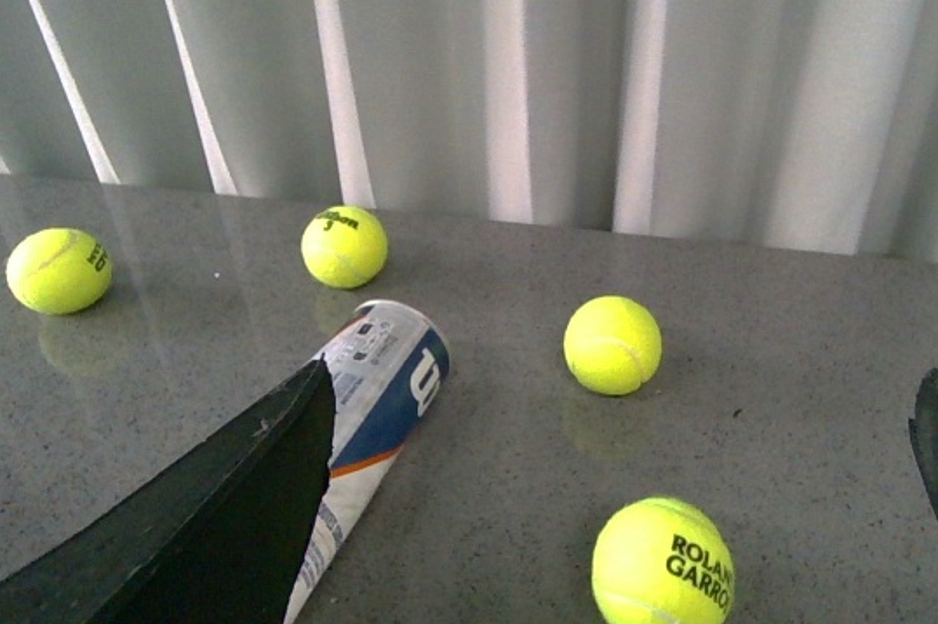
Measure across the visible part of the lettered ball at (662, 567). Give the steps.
Actual span ≈ 6.6 cm
Edge pixels: (592, 567), (735, 567)
Apparent span = 735 − 592 = 143 px
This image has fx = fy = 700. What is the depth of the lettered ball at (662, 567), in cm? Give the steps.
Depth = focal length × actual span ÷ apparent span = 700 × 6.6 ÷ 143 = 32.3 cm
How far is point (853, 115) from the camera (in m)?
0.596
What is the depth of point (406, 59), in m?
0.640
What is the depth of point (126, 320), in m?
0.544
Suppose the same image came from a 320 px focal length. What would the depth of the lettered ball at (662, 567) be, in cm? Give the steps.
Depth = focal length × actual span ÷ apparent span = 320 × 6.6 ÷ 143 = 14.8 cm
